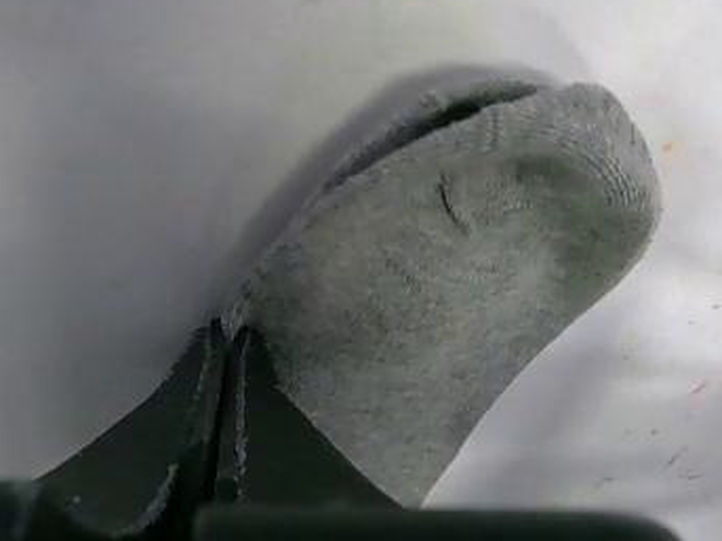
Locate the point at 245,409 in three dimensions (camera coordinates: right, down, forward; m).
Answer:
(-0.014, 0.017, 0.101)

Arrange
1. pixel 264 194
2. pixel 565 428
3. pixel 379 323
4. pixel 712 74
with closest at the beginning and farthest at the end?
1. pixel 264 194
2. pixel 379 323
3. pixel 712 74
4. pixel 565 428

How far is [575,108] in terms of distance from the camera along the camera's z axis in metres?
0.15

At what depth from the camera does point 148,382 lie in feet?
0.48

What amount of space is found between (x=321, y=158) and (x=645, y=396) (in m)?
0.14

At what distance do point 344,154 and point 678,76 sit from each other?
81 millimetres

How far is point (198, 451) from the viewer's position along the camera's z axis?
0.09 m

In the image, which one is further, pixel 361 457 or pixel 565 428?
pixel 565 428

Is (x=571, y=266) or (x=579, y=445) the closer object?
(x=571, y=266)

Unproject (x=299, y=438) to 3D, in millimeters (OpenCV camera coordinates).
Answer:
(-7, 19, 93)

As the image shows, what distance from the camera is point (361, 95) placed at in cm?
14.1

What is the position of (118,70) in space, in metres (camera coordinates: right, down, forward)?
(-0.035, -0.029, 0.117)

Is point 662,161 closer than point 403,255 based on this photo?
No

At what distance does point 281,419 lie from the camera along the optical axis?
99 mm

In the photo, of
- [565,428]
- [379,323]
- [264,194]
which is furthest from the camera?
[565,428]

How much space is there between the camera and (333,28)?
13.2 centimetres

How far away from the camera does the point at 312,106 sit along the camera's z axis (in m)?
0.14

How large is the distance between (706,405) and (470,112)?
15.5 cm

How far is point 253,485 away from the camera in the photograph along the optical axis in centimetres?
7.8

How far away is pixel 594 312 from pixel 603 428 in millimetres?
46

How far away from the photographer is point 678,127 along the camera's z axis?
7.42 inches

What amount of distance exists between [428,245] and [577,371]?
0.08 metres
